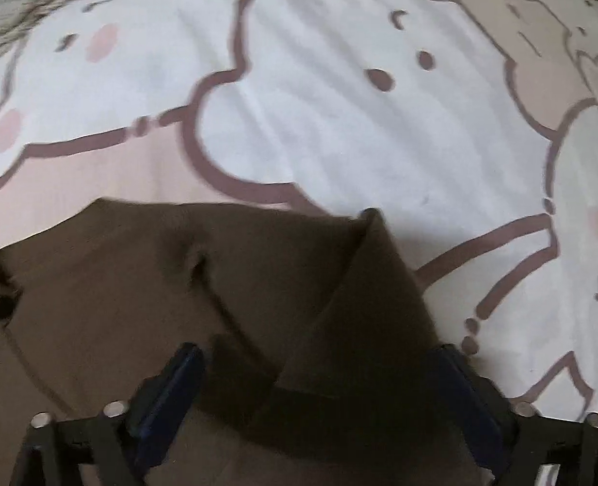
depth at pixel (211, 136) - 16 cm
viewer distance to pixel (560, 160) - 17 cm
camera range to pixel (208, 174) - 15 cm
